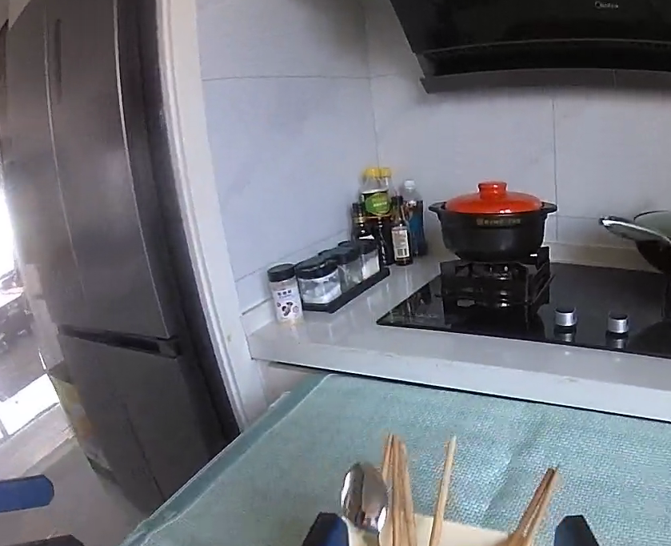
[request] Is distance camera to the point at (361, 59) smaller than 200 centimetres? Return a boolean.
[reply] True
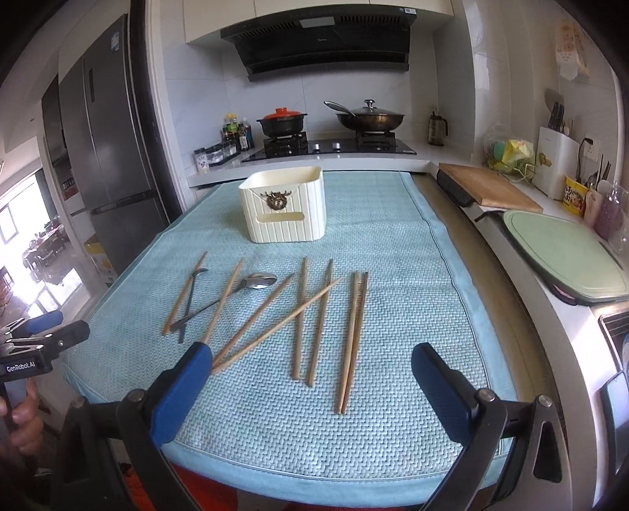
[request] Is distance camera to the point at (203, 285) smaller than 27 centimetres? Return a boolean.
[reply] False
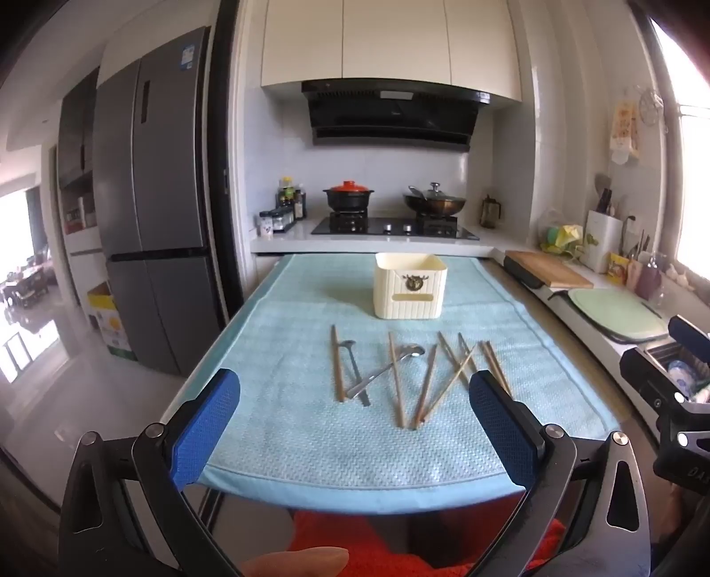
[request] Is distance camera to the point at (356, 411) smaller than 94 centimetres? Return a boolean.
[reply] True
